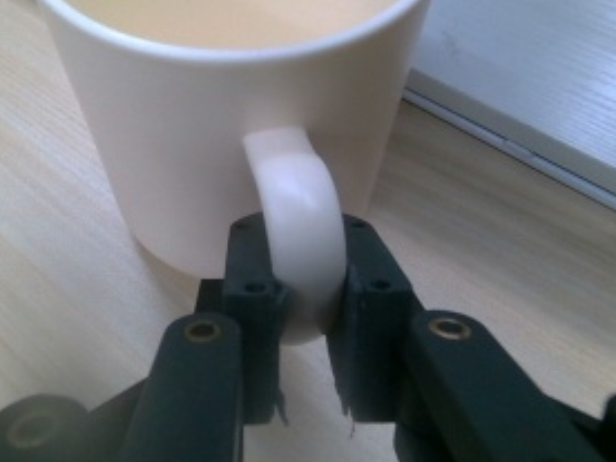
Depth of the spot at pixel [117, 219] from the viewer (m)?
0.161 metres.
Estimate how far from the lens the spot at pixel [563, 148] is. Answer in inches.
Somewhere near 6.7 inches.
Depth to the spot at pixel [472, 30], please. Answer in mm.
Around 195 millimetres.
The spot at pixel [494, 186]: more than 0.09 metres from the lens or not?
Yep
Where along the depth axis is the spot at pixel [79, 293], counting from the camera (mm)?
About 148 millimetres from the camera.
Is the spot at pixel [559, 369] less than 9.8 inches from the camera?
Yep
